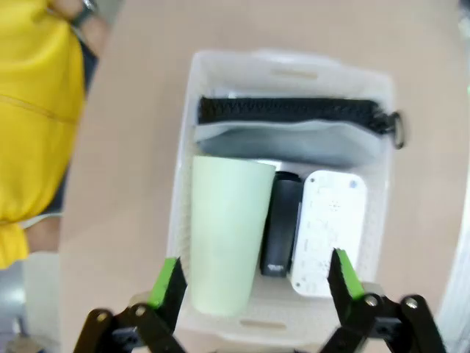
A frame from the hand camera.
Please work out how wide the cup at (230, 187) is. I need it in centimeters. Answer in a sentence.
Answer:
The cup at (230, 187) has a width of 7.3 cm.
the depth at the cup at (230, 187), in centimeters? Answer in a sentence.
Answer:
The estimated depth of the cup at (230, 187) from the camera is 24.9 cm.
